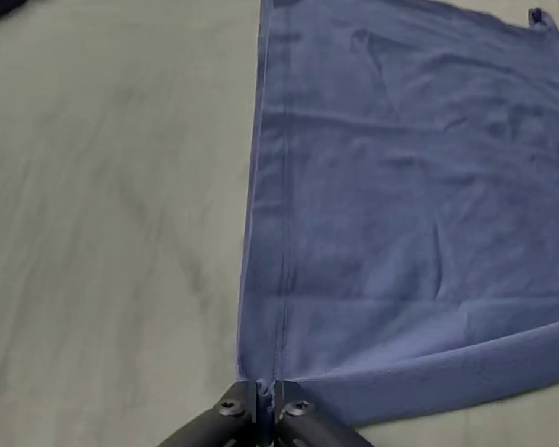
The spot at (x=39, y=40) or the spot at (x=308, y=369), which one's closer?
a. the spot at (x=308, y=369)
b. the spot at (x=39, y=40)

a

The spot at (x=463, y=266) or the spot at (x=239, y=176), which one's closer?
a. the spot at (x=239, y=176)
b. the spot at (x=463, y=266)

b

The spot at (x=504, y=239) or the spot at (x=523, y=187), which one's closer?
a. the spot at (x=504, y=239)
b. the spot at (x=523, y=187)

a

